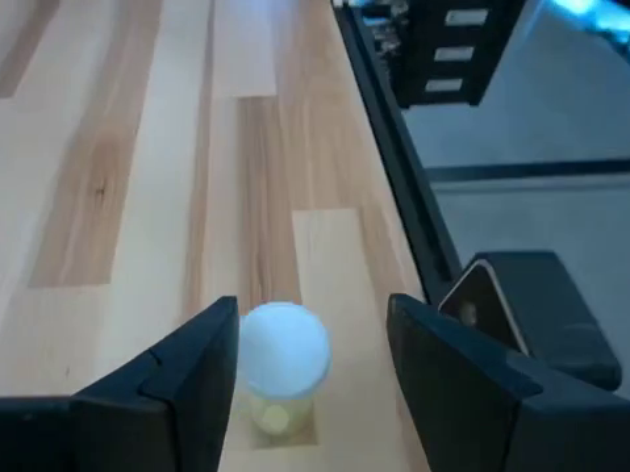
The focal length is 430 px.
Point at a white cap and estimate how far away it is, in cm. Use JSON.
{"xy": [286, 346], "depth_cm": 11.1}
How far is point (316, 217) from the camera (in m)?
0.22
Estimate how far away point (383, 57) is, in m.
0.53
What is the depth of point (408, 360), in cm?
9.3
